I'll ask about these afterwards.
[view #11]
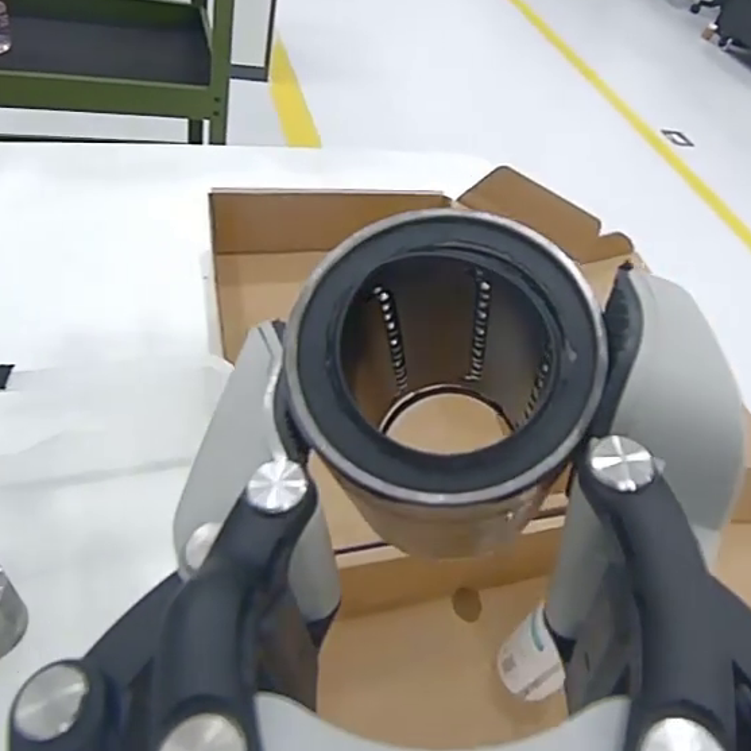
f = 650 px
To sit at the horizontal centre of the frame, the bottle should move left.
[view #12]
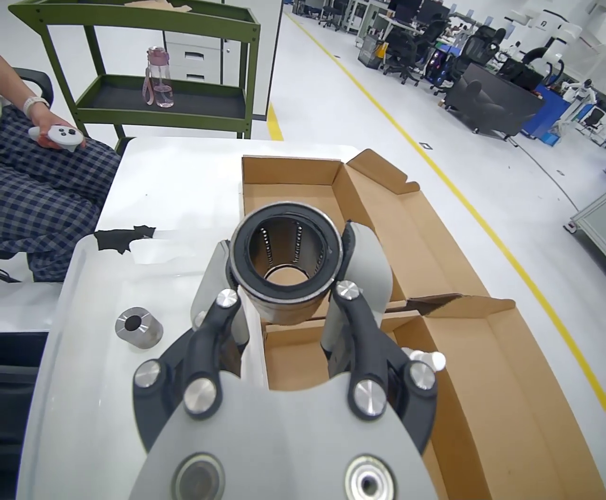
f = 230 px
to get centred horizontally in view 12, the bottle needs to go right.
